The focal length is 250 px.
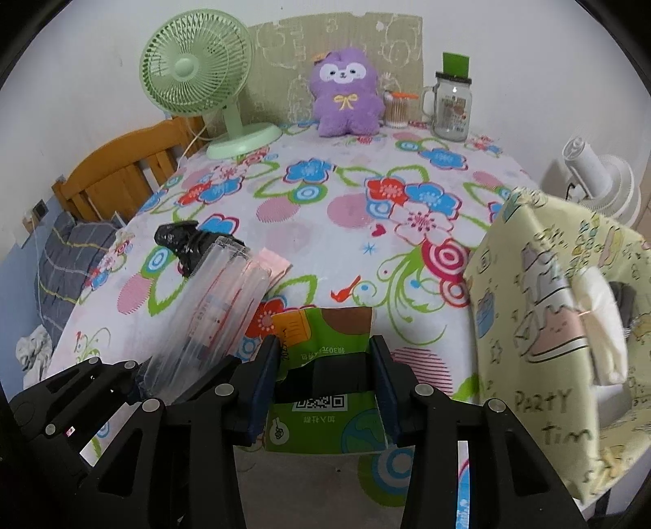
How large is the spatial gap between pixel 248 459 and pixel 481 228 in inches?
11.62

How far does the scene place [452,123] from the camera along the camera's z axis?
0.361 metres

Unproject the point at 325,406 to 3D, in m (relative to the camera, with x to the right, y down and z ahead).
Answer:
(0.001, 0.053, 0.094)

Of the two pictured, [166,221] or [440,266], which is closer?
[440,266]

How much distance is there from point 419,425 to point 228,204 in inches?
12.70

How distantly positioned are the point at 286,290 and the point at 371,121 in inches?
14.88

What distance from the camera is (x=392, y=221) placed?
24.7cm

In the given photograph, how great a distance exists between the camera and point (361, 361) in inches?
4.09

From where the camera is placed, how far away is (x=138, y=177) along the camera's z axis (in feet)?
2.042

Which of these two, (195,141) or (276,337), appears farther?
(195,141)

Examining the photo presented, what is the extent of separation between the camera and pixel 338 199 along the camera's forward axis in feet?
0.924

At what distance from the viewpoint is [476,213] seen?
24.5 centimetres

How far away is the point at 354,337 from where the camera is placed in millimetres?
111

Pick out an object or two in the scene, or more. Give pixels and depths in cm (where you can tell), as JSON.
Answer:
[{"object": "yellow cartoon-print bag", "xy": [549, 325]}, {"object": "white fan", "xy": [601, 179]}, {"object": "purple plush toy", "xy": [346, 94], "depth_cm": 37.0}, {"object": "green tissue pack", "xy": [328, 337], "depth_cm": 11.2}]

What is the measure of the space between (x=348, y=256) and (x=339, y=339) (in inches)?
4.79

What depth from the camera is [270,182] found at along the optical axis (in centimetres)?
32.9

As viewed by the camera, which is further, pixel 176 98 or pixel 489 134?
pixel 489 134

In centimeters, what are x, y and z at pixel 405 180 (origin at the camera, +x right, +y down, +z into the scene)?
(10.6, -12.7, 29.7)
